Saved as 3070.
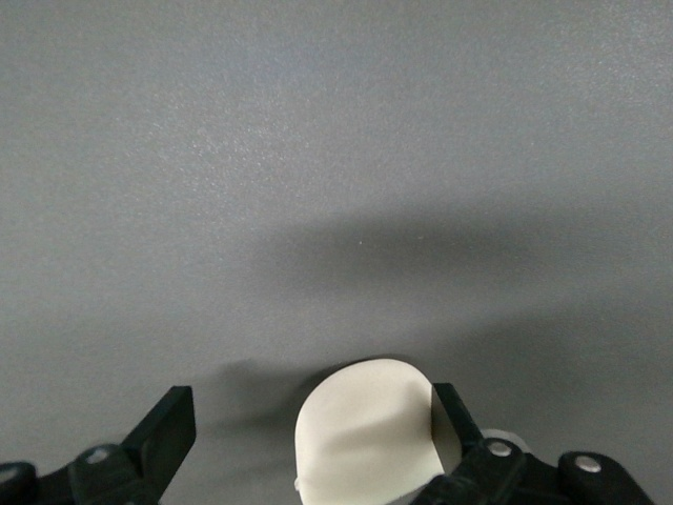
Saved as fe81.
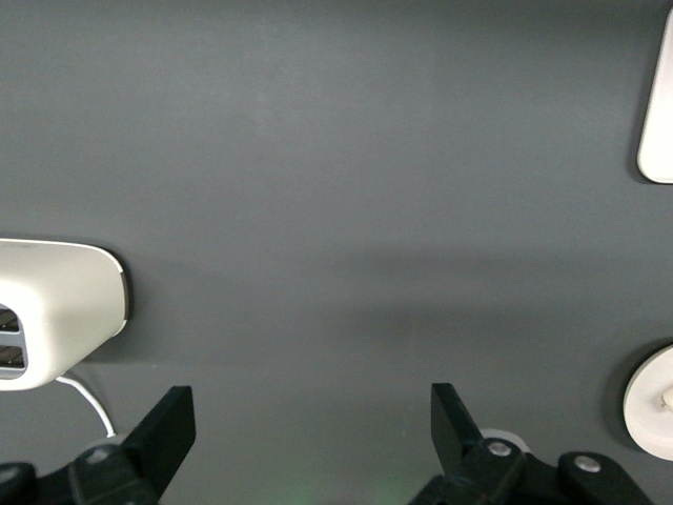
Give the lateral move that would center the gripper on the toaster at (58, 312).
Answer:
Roughly 28.4 cm left.
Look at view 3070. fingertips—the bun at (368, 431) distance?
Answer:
Around 2.3 cm, I'd say.
